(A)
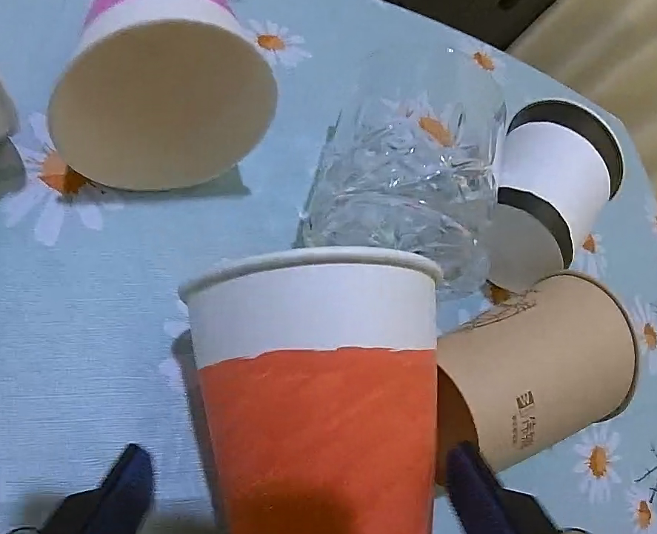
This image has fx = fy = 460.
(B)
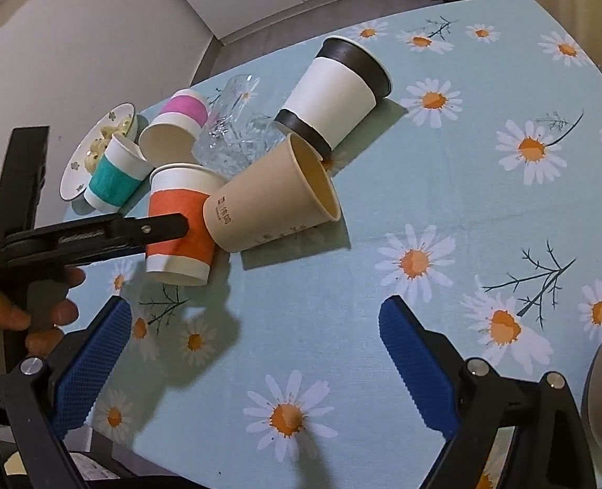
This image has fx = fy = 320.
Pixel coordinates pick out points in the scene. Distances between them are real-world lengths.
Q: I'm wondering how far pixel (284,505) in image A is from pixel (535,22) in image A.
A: 47 inches
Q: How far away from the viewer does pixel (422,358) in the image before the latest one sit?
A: 4 inches
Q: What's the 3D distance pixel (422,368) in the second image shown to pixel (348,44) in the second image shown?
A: 9 inches
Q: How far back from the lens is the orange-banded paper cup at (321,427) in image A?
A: 4 inches
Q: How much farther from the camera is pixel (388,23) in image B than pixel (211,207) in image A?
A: 6 inches
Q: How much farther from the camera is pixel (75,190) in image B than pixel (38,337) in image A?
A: 13 inches
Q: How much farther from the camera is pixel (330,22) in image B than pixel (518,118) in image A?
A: 35 inches
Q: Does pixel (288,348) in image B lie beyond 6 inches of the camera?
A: yep
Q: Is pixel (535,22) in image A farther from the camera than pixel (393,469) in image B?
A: yep
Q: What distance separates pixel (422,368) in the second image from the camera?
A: 3 inches
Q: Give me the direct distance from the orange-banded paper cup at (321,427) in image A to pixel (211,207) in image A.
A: 4 inches
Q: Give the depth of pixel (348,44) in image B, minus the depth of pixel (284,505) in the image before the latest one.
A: 5 inches
